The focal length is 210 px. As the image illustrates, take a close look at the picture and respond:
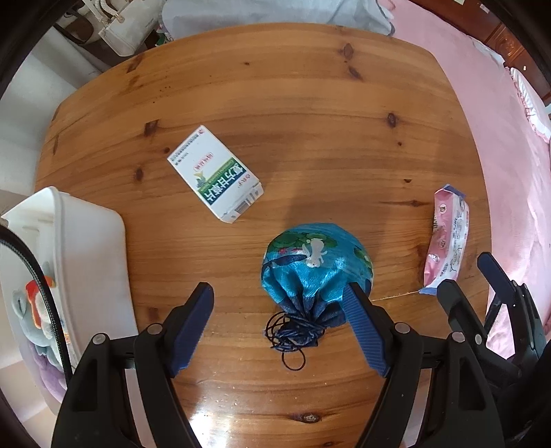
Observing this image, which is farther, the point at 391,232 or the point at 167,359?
the point at 391,232

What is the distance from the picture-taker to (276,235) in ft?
0.530

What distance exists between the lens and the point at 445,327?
154 mm

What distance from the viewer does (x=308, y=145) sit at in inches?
6.47

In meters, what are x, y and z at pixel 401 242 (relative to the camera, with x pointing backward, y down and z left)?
(-0.162, 0.011, -0.110)

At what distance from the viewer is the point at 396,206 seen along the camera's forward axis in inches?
6.45

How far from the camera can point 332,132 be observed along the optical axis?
0.165 meters

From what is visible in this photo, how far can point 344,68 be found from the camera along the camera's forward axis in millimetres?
169

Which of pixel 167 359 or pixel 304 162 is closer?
pixel 167 359

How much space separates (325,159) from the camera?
16.4cm

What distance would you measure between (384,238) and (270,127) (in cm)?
13.5

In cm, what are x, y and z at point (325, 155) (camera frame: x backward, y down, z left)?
(-16.4, -6.2, -4.2)

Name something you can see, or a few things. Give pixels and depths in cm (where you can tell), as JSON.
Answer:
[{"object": "wooden bench", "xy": [310, 103], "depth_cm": 16.7}, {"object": "blue drawstring pouch", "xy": [317, 265]}]

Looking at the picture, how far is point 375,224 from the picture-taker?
0.532 ft

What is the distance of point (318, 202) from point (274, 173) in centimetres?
4.1

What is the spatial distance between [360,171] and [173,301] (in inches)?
7.54

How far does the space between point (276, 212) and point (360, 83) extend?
6.49 inches

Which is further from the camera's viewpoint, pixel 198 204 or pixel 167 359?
pixel 198 204
